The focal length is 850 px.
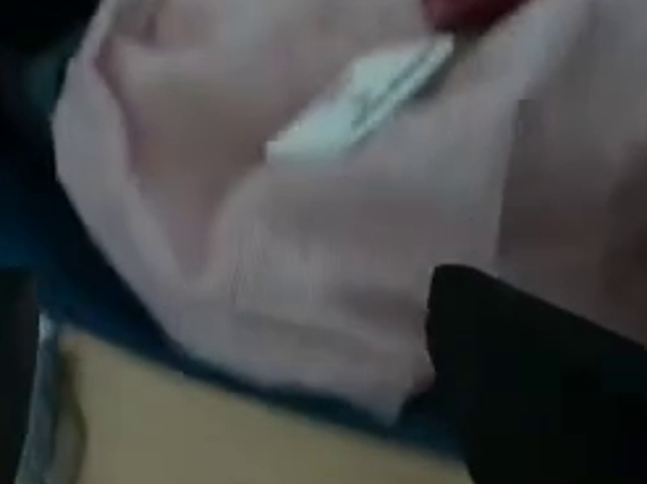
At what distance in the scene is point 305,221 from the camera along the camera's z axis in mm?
211

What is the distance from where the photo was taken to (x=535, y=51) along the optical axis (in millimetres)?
212

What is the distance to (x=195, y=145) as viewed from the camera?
0.230 metres

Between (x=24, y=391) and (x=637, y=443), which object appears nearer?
(x=637, y=443)

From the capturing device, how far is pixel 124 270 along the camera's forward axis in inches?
8.83

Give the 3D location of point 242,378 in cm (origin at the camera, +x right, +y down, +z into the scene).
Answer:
(-2.1, 3.4, 21.9)

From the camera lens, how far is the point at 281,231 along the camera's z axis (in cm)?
21.0

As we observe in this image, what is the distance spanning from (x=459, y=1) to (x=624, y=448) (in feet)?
0.582

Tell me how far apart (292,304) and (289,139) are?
42 mm

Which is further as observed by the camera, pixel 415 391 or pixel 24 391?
pixel 415 391

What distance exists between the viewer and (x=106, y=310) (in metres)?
0.225

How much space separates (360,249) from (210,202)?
41 millimetres

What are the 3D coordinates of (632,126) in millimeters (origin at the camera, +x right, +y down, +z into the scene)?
(75, -29, 229)

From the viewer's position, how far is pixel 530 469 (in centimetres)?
9.1

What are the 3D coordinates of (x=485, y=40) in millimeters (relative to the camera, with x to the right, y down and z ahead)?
(40, -51, 221)

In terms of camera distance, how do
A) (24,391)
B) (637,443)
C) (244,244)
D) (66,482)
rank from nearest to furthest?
(637,443)
(24,391)
(244,244)
(66,482)

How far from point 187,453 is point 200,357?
255 millimetres

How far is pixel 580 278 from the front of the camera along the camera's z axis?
0.791 ft

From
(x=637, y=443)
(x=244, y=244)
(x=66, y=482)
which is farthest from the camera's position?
(x=66, y=482)

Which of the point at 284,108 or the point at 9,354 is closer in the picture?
the point at 9,354

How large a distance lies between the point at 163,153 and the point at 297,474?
0.263 meters

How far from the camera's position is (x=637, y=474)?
2.96 inches

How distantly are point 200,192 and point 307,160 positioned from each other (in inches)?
1.20
